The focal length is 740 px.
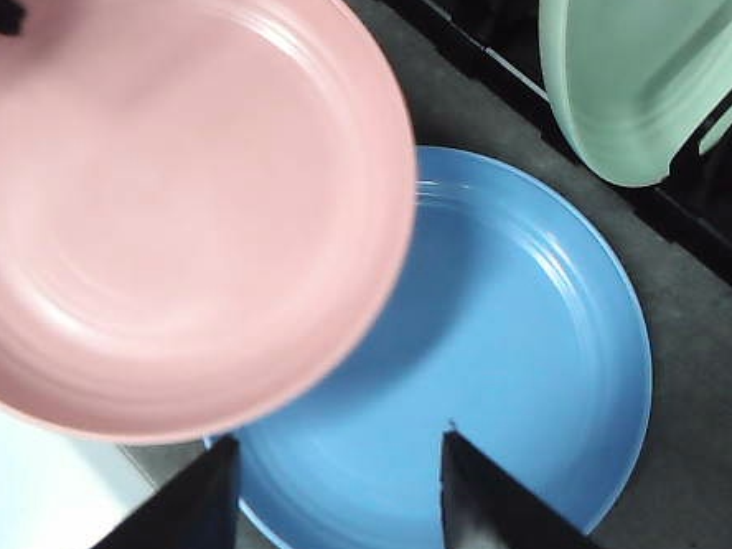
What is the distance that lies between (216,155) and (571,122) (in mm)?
137

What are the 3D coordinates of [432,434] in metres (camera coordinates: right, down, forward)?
(0.030, 0.072, 0.334)

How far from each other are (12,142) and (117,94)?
0.042 m

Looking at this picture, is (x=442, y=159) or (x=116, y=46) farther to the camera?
(x=442, y=159)

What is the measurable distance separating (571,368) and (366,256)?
128mm

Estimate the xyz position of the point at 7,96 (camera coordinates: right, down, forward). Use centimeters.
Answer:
(-13.1, -6.5, 26.8)

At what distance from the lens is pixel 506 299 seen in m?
0.353

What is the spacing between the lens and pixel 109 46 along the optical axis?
0.891 feet

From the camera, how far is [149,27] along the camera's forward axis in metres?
0.273

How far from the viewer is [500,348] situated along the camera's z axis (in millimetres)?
346

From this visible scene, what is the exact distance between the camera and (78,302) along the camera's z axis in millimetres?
270

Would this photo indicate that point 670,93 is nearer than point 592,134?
No

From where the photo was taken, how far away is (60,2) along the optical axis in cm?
26.2

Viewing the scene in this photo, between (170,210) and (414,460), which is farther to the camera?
(414,460)

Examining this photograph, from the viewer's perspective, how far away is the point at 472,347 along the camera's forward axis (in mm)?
346

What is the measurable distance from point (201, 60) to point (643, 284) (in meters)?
0.227

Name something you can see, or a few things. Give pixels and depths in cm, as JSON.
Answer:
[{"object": "pink plate", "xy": [132, 177], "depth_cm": 27.6}]

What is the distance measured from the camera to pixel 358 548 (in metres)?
0.312
